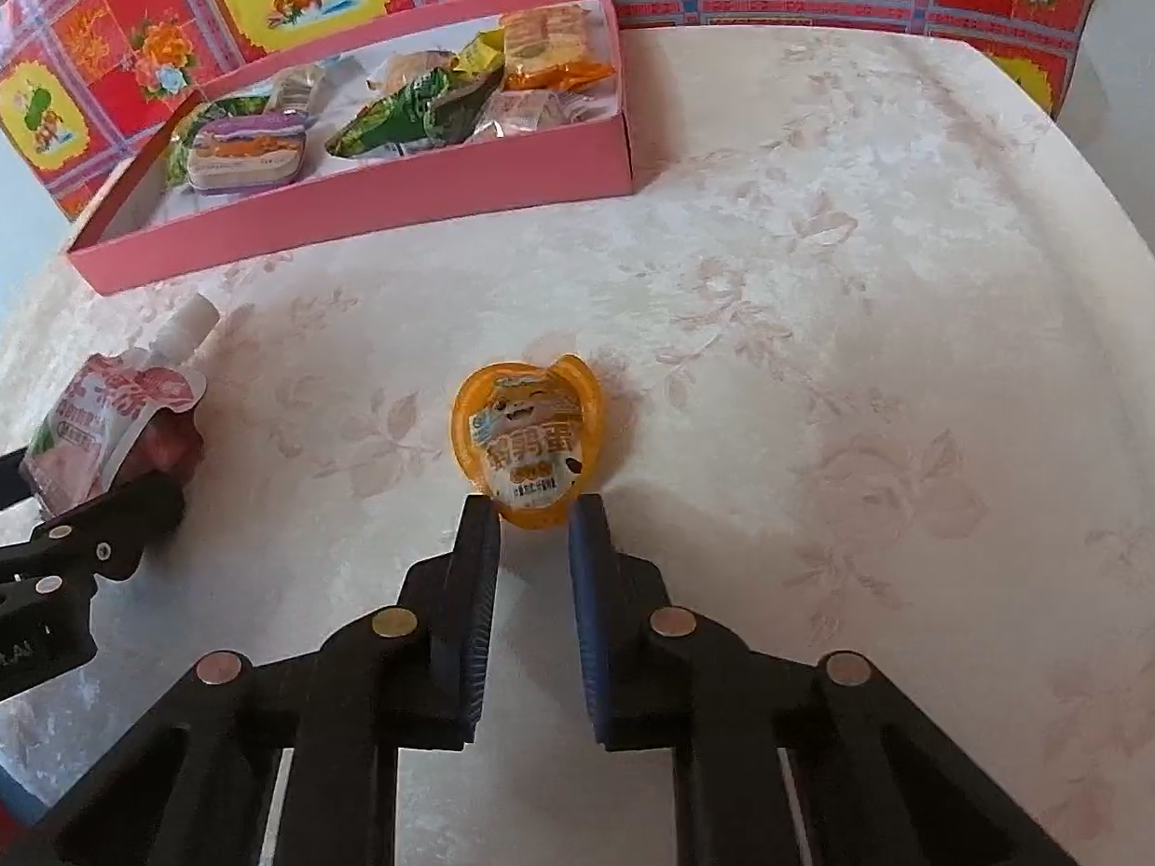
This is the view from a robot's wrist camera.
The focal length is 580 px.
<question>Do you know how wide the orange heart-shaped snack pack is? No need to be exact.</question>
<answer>Roughly 4 cm.</answer>
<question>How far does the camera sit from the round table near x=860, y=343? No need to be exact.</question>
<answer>Its depth is about 14 cm.</answer>
